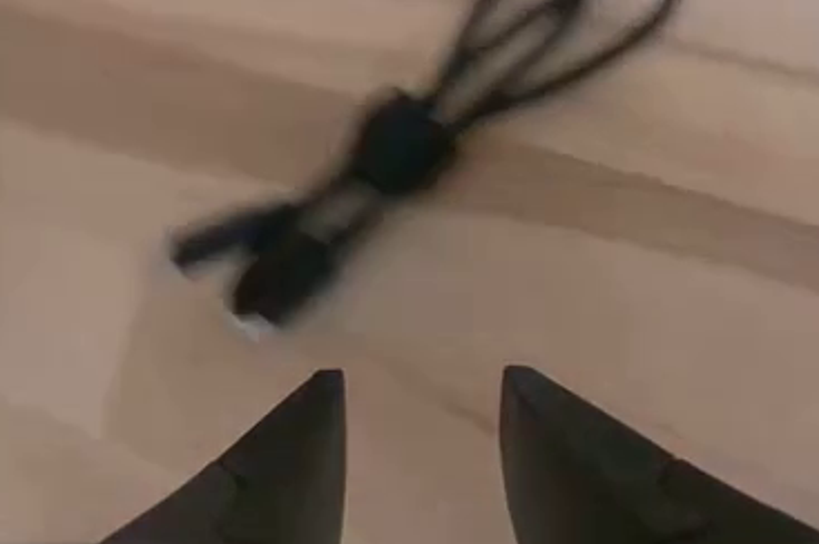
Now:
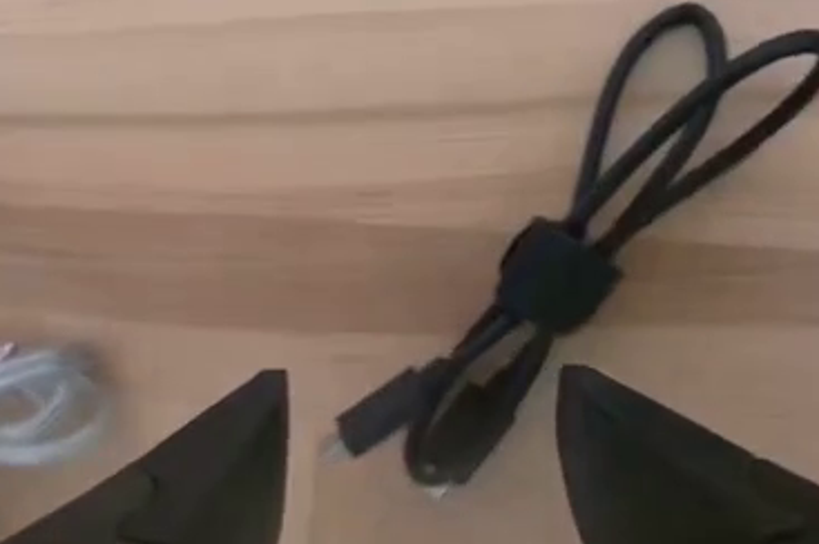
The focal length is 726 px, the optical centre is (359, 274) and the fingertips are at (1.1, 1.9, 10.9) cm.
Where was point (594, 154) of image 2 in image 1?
[462, 43]
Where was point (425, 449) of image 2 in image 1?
[252, 289]
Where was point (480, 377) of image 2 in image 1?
[320, 234]
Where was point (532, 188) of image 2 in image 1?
[396, 62]
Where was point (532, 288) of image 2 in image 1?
[385, 157]
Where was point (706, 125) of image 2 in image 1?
[562, 37]
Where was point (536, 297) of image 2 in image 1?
[387, 167]
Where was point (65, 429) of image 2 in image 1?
out of view
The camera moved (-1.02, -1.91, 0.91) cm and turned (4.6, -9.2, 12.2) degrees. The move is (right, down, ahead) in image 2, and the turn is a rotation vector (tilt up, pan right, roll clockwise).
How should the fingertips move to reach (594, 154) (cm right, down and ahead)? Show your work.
In image 1: (462, 43)
Lens distortion: small
With the camera's turn undone = (462, 43) rotated by (-4.6, 9.2, -12.2) degrees = (534, 70)
Disparity in y = 70 - 154 = -84 px
Pixels from centre = 70 - 274 = -204 px
Depth = (focal length × move down - pixels from centre × move ahead) / disparity = (726 × (-1.91) - (-204) × 0.91) / (-84) = (-1386.66 - (-185.64)) / (-84) = -1201.02 / (-84) = 14.3 cm
Right of the camera = (x - centre x) × depth / focal length = (594 - 359) × 14.3 / 726 = 4.6 cm
Down from the camera = (y - centre y) × depth / focal length = (154 - 274) × 14.3 / 726 = -2.4 cm
From the fingertips = (right, down, depth) - fingertips = (4.6, -2.4, 14.3) - (1.1, 1.9, 10.9) = (3.5, -4.3, 3.4) cm
Is that point where the fingertips would close? no
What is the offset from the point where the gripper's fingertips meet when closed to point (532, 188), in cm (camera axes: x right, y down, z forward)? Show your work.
In image 1: (396, 62)
Lens distortion: small
With the camera's turn undone = (396, 62) rotated by (-4.6, 9.2, -12.2) degrees = (472, 105)
Disparity in y = 105 - 188 = -83 px
Pixels from centre = 105 - 274 = -169 px
Depth = (focal length × move down - pixels from centre × move ahead) / disparity = (726 × (-1.91) - (-169) × 0.91) / (-83) = (-1386.66 - (-153.79)) / (-83) = -1232.87 / (-83) = 14.9 cm
Right of the camera = (x - centre x) × depth / focal length = (532 - 359) × 14.9 / 726 = 3.6 cm
Down from the camera = (y - centre y) × depth / focal length = (188 - 274) × 14.9 / 726 = -1.8 cm
From the fingertips = (right, down, depth) - fingertips = (3.6, -1.8, 14.9) - (1.1, 1.9, 10.9) = (2.5, -3.7, 4.0) cm
Is that point where the fingertips would close? no
